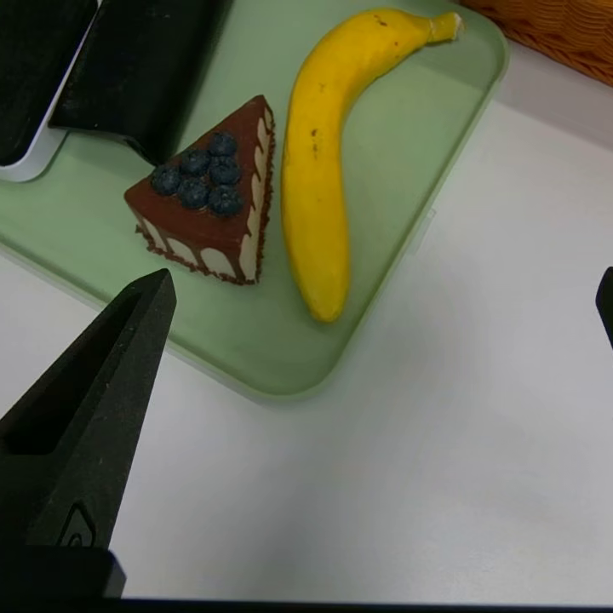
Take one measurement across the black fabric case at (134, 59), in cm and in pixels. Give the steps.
Real span ≈ 6.6 cm
Edge pixels: (86, 41), (196, 84)
Span in the image = √((196 − 86)² + (84 − 41)²) = 118 px
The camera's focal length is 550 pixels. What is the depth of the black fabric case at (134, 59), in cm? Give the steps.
Depth = focal length × real span ÷ span in the image = 550 × 6.6 ÷ 118 = 30.8 cm
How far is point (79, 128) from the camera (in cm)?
30.0
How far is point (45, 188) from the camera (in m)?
0.328
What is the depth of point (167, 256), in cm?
30.4
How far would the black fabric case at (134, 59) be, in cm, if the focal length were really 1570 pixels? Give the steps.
Depth = focal length × real span ÷ span in the image = 1570 × 6.6 ÷ 118 = 87.8 cm
